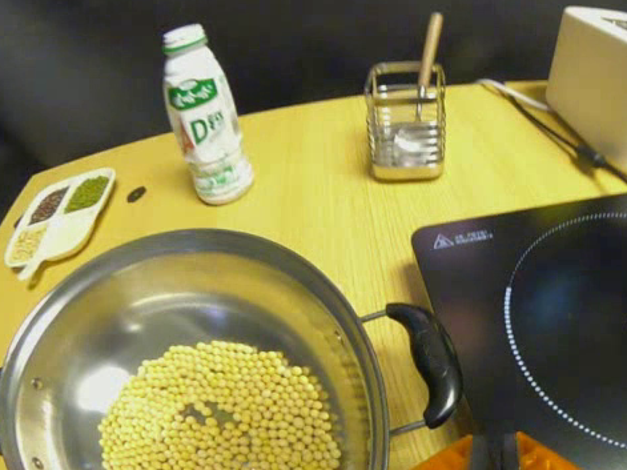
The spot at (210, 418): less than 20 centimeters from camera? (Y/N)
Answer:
N
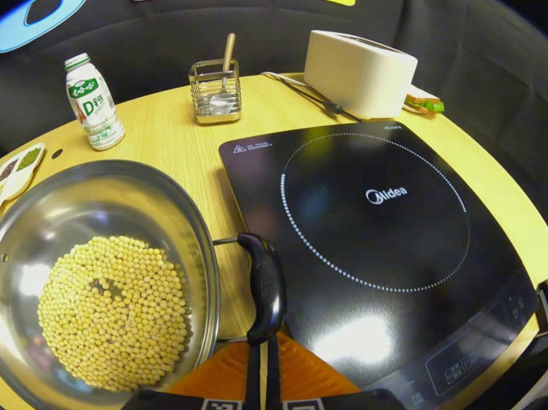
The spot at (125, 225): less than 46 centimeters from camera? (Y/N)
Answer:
Y
